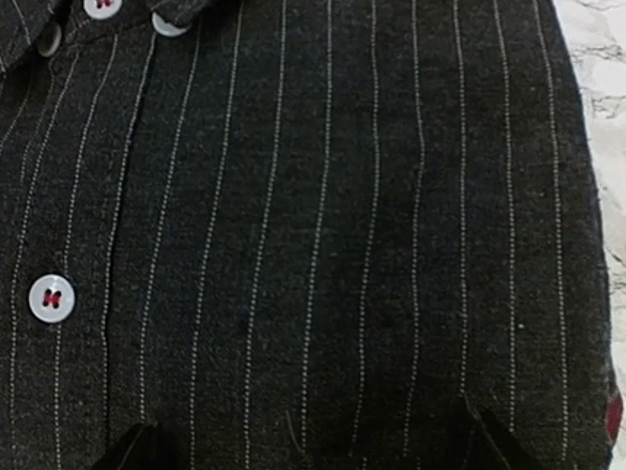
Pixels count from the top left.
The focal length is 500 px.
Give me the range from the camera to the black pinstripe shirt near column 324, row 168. Around 110 mm
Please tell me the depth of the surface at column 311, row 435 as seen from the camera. Around 93 mm
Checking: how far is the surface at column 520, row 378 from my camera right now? Around 93 mm
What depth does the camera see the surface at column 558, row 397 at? Around 90 mm
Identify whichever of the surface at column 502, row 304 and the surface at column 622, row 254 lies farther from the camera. The surface at column 622, row 254
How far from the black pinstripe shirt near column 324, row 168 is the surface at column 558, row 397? Around 70 mm
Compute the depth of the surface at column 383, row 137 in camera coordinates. Around 112 mm
